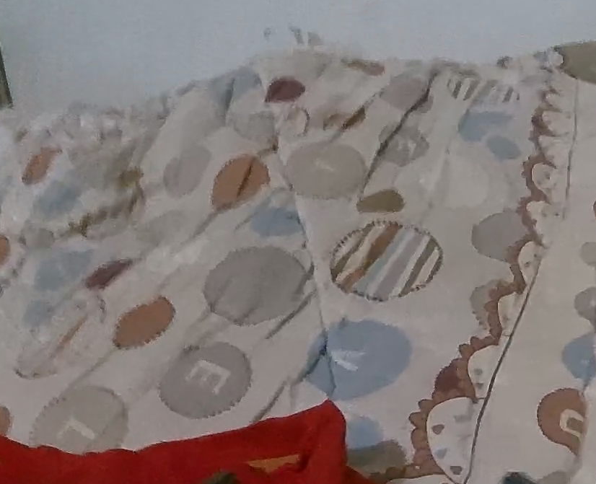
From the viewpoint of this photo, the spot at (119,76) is 1622 mm away.
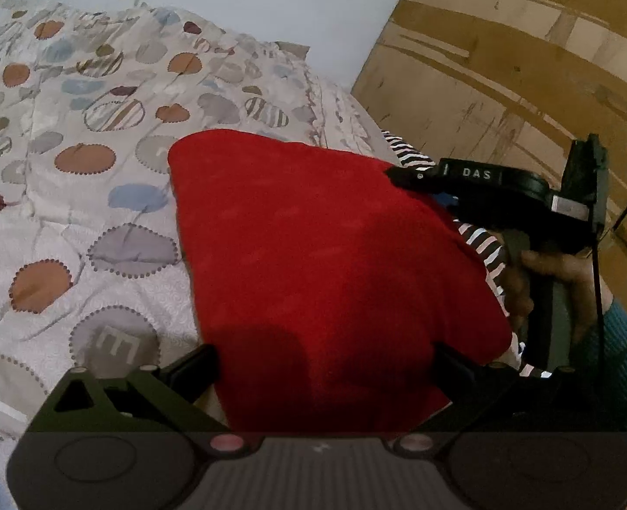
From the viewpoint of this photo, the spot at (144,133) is 308 mm away.
